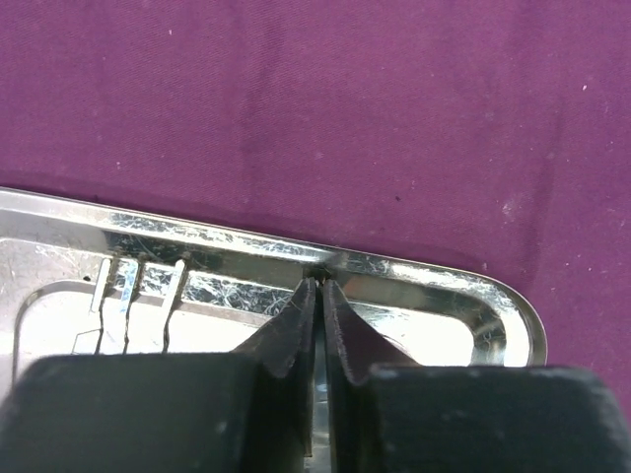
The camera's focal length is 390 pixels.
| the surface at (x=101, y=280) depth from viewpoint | 0.153 metres |
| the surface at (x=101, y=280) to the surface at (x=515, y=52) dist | 0.177 metres |
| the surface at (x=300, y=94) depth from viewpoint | 0.139 metres |
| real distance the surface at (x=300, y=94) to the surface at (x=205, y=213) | 0.057 metres |
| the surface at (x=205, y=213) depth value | 0.148 metres |
